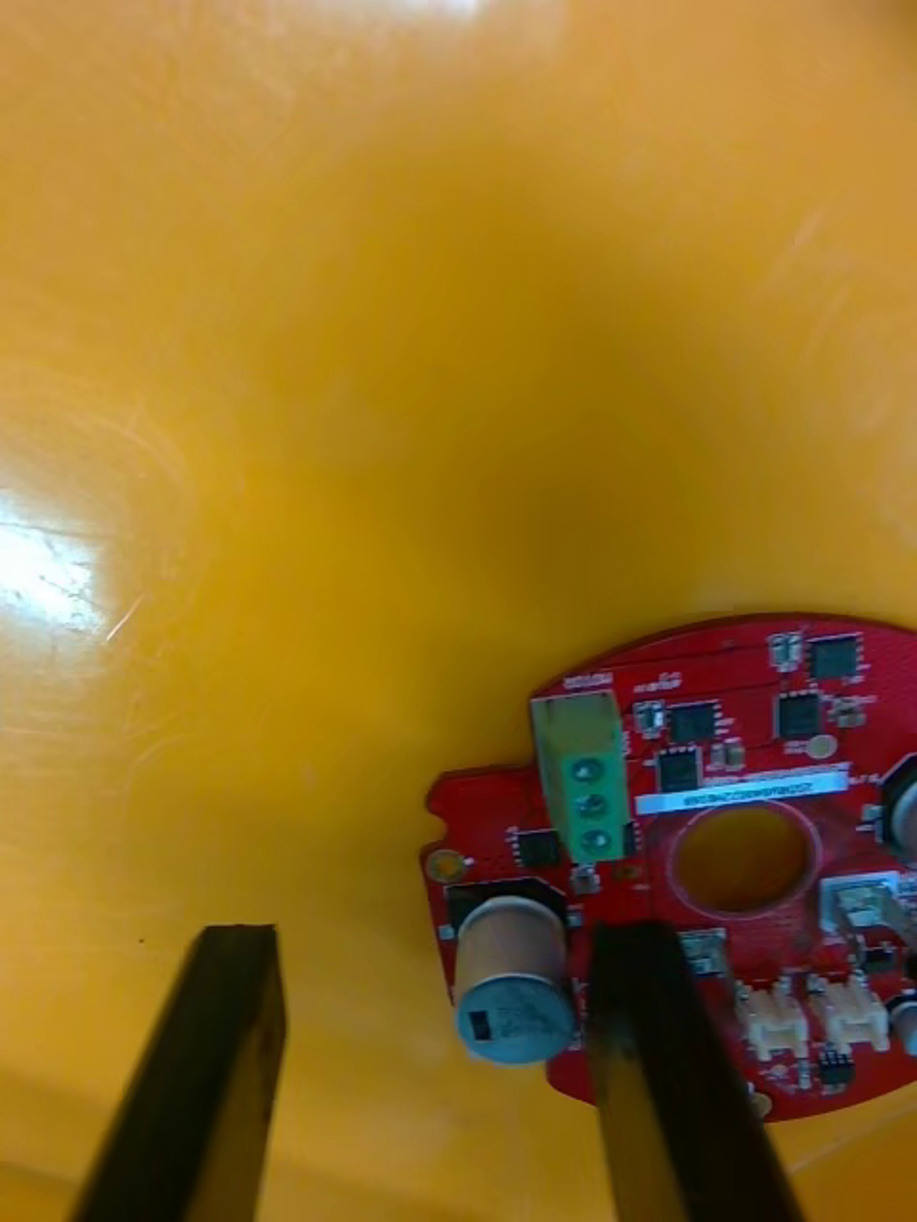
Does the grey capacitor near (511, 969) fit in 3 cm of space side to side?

Yes

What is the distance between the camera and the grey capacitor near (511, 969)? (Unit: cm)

About 9.5 cm.

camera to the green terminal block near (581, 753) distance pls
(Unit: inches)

3.4 in.

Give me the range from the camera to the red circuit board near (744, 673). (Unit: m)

The depth is 0.096 m.

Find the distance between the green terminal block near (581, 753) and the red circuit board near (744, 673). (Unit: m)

~0.027 m

